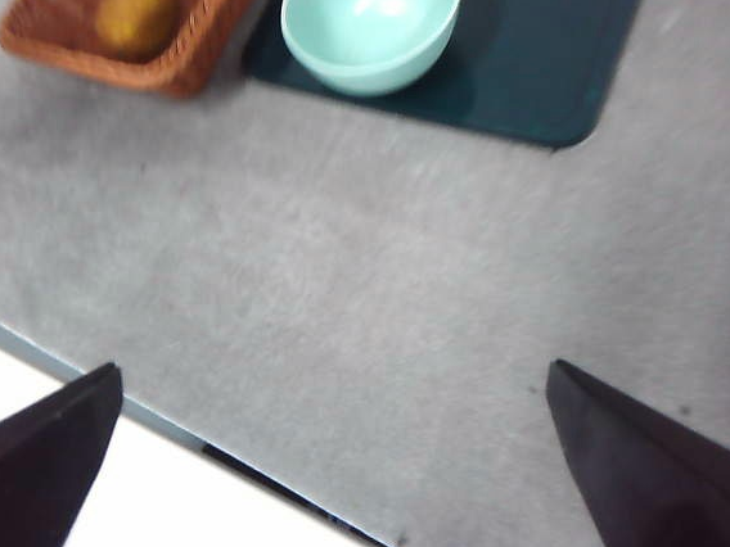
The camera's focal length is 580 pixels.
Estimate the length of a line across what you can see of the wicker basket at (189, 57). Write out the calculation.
True size ~ 19.3 cm
Edge pixels: (1, 16), (242, 16)
Apparent size = 242 - 1 = 241 px
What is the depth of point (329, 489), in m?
0.331
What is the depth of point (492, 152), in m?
0.378
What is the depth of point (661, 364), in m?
0.309
